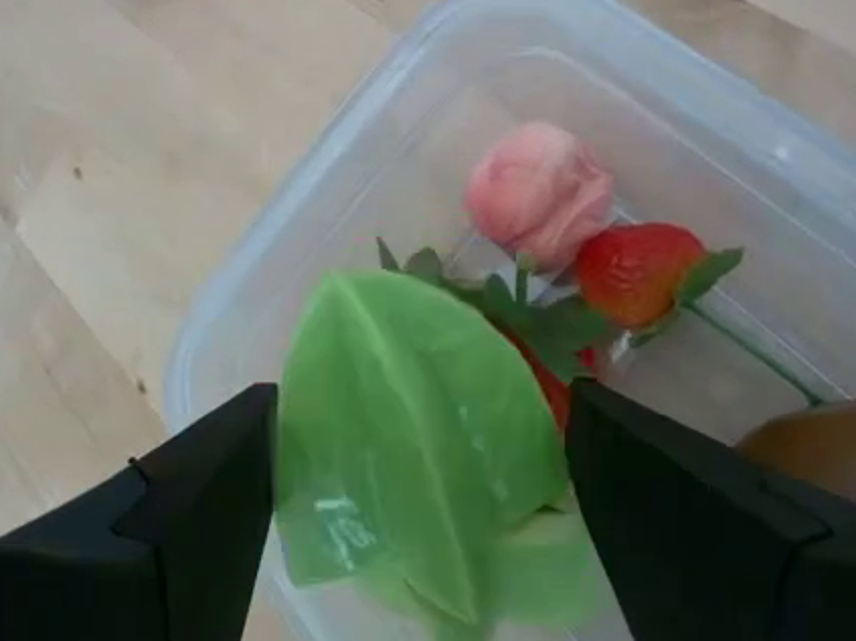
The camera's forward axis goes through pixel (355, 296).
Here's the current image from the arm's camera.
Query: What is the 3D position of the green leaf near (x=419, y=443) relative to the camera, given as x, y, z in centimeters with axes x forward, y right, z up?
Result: (9.1, 0.9, -2.0)
